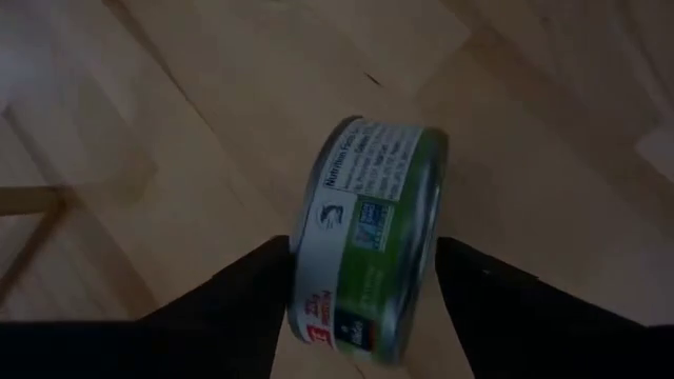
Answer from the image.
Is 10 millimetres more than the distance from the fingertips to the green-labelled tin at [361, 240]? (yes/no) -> no
